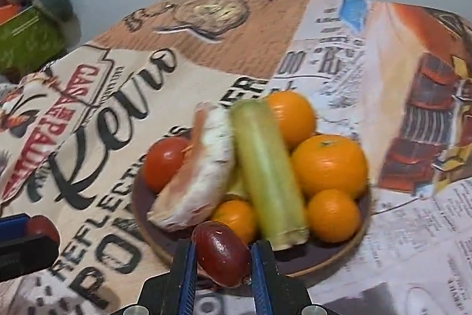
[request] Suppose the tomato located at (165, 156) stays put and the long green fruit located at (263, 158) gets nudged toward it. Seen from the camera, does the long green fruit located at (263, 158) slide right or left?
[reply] left
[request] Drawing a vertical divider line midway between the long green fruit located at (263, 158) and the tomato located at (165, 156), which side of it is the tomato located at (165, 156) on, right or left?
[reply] left
